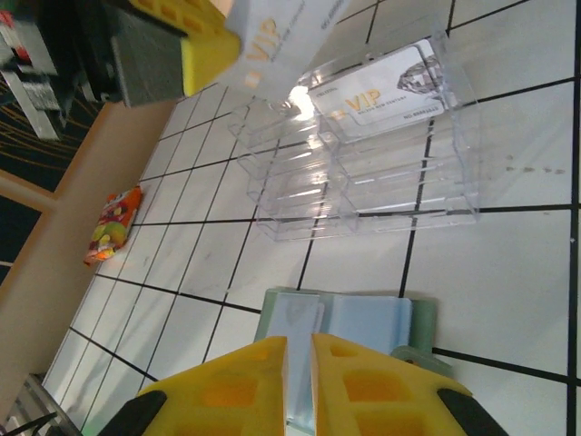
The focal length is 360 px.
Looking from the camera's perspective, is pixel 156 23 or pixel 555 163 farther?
pixel 555 163

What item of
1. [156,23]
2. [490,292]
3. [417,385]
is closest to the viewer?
[417,385]

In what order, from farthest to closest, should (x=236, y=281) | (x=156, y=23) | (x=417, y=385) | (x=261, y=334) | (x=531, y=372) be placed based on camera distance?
1. (x=236, y=281)
2. (x=261, y=334)
3. (x=531, y=372)
4. (x=156, y=23)
5. (x=417, y=385)

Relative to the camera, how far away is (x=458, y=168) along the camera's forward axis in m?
0.275

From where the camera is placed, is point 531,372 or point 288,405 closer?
point 531,372

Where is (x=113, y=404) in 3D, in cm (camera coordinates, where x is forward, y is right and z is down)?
(43.9, -21.9, 22.6)

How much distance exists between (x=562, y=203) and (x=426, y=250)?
87mm

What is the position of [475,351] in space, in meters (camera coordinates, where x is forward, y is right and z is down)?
(0.214, 0.111, 0.078)

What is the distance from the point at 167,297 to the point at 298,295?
0.753 ft

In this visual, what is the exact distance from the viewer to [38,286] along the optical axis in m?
0.660

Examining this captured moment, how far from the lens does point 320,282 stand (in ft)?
1.033

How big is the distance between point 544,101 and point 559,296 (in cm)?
14.3

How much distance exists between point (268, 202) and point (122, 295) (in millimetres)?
308

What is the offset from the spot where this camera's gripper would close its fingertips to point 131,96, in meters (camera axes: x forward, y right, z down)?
(0.096, -0.087, -0.101)

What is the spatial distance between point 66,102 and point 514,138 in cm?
28.2

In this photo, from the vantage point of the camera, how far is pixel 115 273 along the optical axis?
1.989 ft

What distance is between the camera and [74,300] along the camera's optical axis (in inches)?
27.47

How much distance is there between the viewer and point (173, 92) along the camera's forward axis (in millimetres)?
190

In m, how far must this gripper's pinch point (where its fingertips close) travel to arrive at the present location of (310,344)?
0.200

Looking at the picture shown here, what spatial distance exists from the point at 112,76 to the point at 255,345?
16.9cm

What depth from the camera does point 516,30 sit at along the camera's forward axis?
29.6 cm

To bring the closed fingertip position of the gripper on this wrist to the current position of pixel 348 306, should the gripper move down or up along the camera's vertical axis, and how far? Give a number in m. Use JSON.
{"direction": "down", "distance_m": 0.031}

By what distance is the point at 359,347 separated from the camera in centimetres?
8.0

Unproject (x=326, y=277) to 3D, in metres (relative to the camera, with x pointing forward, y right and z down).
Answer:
(0.313, 0.031, 0.048)

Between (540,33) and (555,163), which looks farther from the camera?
(540,33)

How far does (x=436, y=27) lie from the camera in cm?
35.9

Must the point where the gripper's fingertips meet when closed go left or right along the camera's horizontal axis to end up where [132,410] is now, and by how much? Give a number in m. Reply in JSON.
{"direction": "left", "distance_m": 0.028}
